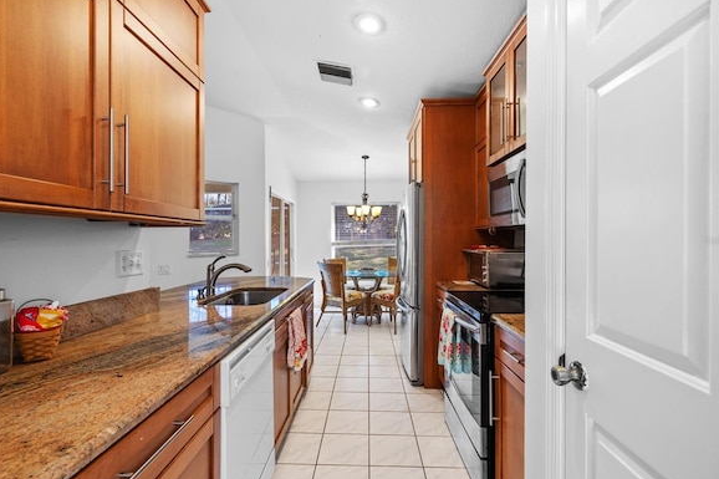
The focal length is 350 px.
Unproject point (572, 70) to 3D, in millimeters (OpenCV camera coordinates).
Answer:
(564, -448, 940)

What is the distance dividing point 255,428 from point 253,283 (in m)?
1.51

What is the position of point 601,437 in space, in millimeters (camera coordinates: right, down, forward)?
(566, 464, 832)

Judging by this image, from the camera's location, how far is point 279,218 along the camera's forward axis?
534cm

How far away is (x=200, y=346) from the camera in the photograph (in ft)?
3.70

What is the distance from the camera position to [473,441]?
5.73 feet

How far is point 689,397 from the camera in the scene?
610mm

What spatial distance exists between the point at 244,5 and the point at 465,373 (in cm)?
255

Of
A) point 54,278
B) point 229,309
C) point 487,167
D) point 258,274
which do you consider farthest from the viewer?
point 258,274

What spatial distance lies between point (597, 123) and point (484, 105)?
209 centimetres

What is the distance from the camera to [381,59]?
2.54 metres

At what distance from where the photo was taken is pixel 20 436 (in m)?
0.61

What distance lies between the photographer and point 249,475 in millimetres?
1367

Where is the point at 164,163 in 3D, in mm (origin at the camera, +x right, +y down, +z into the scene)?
(-756, -294, 1333)

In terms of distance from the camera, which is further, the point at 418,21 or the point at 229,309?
the point at 418,21

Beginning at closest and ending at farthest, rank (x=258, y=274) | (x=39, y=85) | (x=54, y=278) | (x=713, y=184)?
(x=713, y=184) < (x=39, y=85) < (x=54, y=278) < (x=258, y=274)

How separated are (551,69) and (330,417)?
7.73ft

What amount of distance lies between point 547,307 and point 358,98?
2799 mm

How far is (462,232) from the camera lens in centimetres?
293

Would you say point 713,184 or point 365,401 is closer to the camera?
point 713,184

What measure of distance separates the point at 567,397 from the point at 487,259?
1.54 metres

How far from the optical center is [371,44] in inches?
93.3

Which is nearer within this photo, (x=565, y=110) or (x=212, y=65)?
(x=565, y=110)
